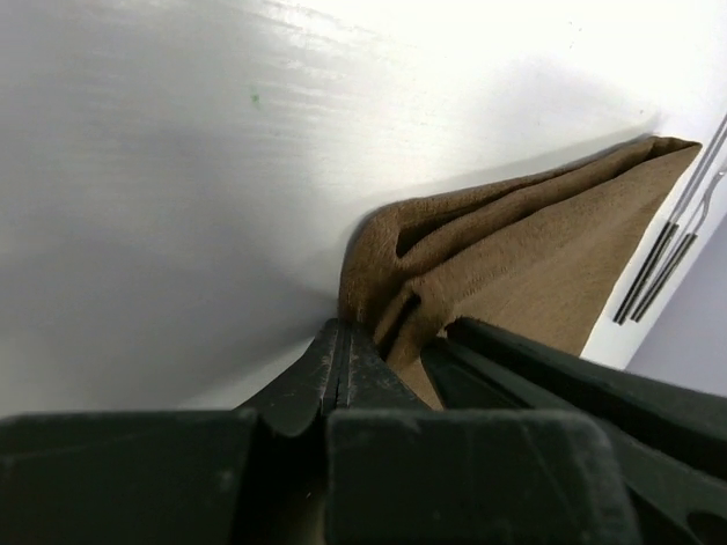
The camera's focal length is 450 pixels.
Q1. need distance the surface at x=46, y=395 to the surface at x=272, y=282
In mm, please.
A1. About 58 mm apart.

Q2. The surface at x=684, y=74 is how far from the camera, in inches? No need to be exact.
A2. 10 in from the camera.

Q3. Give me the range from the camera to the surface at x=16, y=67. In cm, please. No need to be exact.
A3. I'd say 7 cm.

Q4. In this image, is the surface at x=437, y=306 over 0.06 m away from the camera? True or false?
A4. true

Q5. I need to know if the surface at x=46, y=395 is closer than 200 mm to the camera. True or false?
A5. true

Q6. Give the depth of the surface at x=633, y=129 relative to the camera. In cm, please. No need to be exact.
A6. It's 24 cm away.

